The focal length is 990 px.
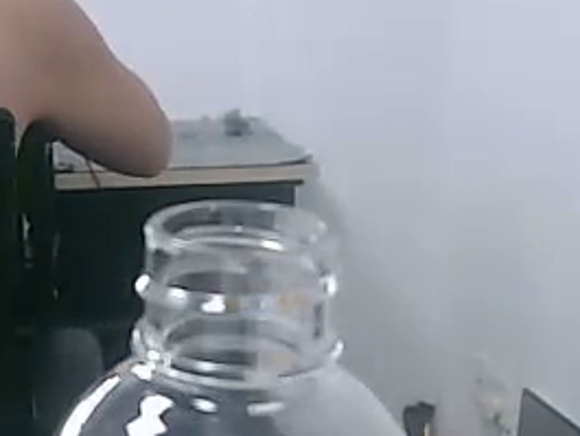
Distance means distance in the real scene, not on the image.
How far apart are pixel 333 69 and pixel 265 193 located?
35.0cm

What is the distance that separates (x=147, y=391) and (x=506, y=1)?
1460 millimetres

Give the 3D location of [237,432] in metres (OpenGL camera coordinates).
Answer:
(-0.005, -0.022, -0.100)

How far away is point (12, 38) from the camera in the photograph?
2.576 ft

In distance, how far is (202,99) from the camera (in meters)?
2.111

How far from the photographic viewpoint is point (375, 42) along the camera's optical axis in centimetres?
186.8

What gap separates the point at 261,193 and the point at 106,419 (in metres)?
1.709

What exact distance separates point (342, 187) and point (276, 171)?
0.266 metres

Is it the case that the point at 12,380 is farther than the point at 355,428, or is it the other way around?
the point at 12,380

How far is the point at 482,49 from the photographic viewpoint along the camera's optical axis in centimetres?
155.8

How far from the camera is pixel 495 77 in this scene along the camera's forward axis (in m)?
1.522

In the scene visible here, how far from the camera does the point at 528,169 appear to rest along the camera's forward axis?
4.733 feet

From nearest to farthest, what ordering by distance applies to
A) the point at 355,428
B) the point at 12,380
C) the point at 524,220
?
the point at 355,428
the point at 12,380
the point at 524,220

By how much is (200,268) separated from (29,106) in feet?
2.453

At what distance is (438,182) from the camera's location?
5.548ft

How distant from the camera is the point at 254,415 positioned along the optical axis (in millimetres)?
101

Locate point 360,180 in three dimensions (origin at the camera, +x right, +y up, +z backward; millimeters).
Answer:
(132, 70, -1919)

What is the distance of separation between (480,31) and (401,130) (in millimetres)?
271

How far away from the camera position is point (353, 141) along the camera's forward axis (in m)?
1.939

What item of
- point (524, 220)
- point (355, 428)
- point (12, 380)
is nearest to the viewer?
point (355, 428)

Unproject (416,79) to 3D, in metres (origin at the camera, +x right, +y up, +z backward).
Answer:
(0.213, 0.232, -1.737)
